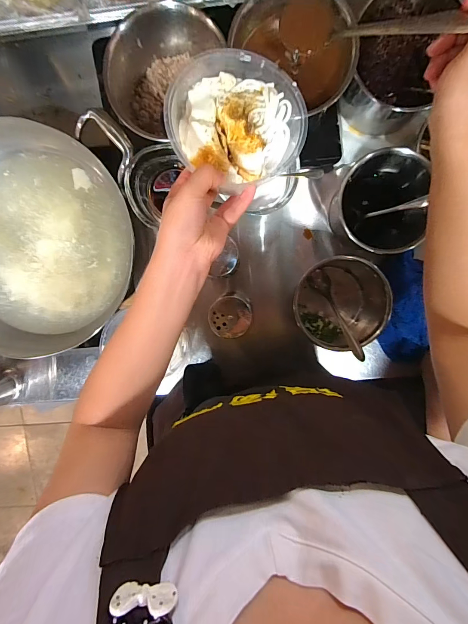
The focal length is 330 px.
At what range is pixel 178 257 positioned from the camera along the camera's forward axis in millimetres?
293

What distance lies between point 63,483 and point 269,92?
43.1cm

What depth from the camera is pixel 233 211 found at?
0.336m

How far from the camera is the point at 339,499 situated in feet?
0.697

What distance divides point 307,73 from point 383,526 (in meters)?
0.505

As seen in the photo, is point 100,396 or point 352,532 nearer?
point 352,532

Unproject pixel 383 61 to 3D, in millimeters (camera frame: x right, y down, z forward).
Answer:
(224, -374, 488)

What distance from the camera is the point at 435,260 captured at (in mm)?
335

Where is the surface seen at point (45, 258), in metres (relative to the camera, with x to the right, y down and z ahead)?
(-0.331, -0.093, 0.573)

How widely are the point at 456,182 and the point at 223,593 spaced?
361 millimetres

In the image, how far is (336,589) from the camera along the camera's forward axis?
17.9cm

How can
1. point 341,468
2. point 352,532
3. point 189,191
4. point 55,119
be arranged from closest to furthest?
point 352,532, point 341,468, point 189,191, point 55,119

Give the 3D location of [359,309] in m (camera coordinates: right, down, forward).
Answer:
(0.212, -0.004, 0.550)

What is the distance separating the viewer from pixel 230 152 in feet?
1.151

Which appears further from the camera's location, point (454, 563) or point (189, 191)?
point (189, 191)

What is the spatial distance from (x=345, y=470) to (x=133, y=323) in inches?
8.63

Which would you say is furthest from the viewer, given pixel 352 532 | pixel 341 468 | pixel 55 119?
pixel 55 119

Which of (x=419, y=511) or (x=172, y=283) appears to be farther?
(x=172, y=283)

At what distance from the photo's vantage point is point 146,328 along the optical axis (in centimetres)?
31.1

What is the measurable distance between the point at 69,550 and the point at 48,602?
0.093 feet

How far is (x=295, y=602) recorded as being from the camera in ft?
0.587

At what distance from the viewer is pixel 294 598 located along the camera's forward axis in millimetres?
181

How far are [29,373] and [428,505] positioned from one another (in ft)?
2.165
